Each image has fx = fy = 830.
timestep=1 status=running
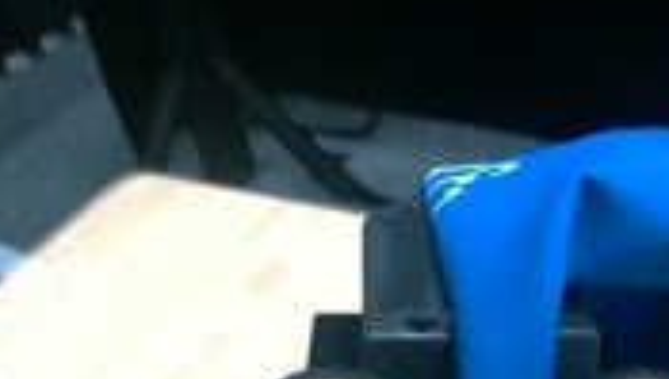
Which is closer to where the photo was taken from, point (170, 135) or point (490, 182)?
point (490, 182)
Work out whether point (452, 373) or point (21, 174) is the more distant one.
point (21, 174)
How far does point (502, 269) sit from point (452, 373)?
1.2 centimetres
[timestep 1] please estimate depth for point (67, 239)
61.7 centimetres
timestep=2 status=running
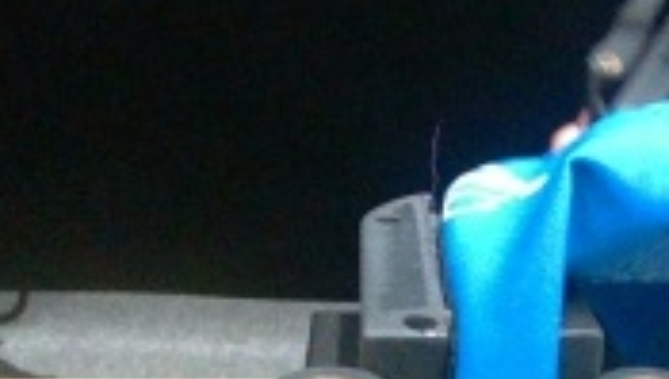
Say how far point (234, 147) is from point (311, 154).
13.2 centimetres
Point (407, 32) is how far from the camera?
126.8 centimetres
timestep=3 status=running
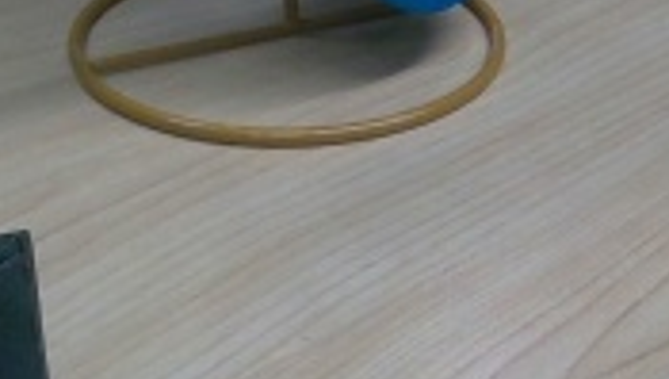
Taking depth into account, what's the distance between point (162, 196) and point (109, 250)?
2.5 centimetres
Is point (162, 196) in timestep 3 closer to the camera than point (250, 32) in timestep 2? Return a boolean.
true
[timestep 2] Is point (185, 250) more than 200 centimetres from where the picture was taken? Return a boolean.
false
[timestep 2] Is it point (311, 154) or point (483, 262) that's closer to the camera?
point (483, 262)
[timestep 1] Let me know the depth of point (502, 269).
8.4 centimetres
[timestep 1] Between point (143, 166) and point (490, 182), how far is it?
157.1 centimetres
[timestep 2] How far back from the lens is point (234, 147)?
141.8 centimetres
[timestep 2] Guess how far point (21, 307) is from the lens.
172.7 centimetres
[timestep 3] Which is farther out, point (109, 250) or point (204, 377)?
point (109, 250)
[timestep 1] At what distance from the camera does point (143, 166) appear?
161.6 centimetres
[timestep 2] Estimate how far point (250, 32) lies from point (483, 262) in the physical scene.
126.3 centimetres
